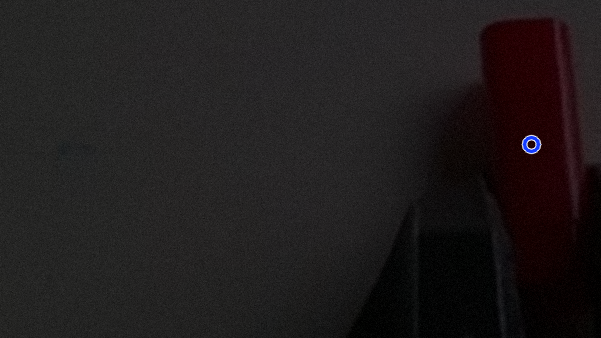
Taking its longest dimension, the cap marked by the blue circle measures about 31 mm.
